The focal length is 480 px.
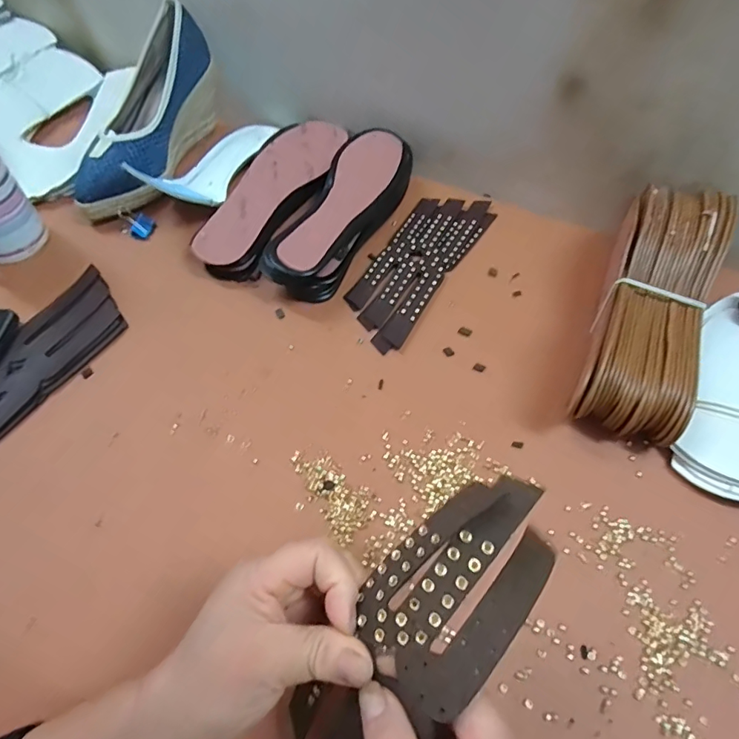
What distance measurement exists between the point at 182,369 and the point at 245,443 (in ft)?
0.306

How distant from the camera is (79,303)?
43.8 cm

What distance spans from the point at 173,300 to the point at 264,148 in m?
0.218

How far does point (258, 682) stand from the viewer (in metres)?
0.208

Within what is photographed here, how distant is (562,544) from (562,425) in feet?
0.320

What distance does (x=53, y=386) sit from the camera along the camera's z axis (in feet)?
1.303

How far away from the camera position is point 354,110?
0.653 metres

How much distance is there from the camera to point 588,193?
51.2 centimetres

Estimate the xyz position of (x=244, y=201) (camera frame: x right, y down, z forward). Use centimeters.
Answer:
(-12.8, -17.1, 48.9)

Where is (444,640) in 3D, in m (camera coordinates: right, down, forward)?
(0.032, 0.114, 0.202)

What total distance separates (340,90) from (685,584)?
0.655 m

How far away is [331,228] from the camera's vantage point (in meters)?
0.446

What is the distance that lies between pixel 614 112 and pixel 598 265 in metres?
0.139

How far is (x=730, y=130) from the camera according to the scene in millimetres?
422

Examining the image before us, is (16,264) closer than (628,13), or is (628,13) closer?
(628,13)

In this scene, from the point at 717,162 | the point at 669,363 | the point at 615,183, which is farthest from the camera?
the point at 615,183

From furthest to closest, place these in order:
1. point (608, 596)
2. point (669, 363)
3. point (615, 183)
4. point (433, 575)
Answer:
point (615, 183) → point (669, 363) → point (608, 596) → point (433, 575)

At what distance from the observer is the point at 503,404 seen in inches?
15.96

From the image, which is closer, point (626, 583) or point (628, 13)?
point (626, 583)

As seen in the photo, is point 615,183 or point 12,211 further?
point 615,183

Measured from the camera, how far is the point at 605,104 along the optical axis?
440 mm

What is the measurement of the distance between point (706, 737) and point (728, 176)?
44.4cm

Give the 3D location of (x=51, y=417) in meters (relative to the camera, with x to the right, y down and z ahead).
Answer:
(-0.256, 0.039, 0.386)
